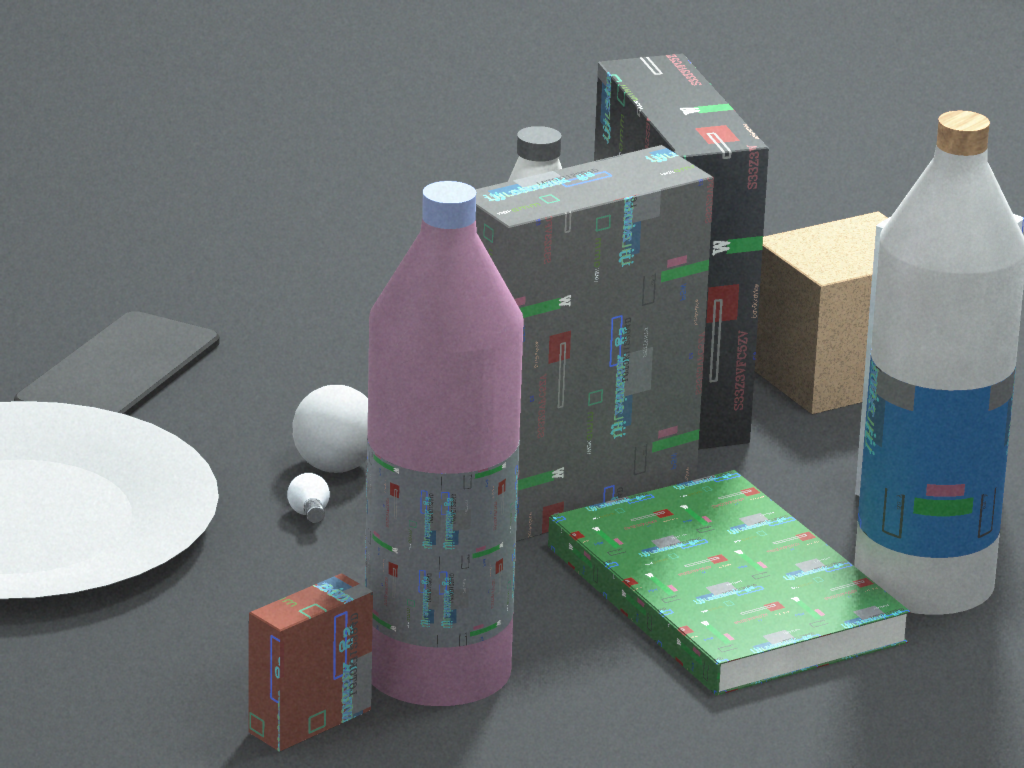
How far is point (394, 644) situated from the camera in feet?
7.81

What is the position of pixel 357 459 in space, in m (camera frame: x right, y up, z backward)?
(-0.099, -0.049, -2.622)

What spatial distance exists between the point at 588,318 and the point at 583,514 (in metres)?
0.13

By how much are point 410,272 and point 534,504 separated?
0.31 meters

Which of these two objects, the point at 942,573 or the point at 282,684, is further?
the point at 942,573

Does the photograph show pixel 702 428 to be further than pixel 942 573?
Yes

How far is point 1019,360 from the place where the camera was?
110.95 inches

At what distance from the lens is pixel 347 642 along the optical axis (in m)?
2.35

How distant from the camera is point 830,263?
8.932 ft

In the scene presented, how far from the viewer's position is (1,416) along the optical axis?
2666 mm

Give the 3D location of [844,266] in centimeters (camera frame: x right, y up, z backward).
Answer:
(22.2, 7.8, -271.9)

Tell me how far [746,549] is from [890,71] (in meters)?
0.84

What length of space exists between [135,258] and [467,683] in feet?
2.11

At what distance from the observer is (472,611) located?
2.37 m

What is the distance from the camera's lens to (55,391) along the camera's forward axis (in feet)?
8.91

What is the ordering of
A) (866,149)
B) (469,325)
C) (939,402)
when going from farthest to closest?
(866,149) → (939,402) → (469,325)

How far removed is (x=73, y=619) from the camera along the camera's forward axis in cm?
246.7
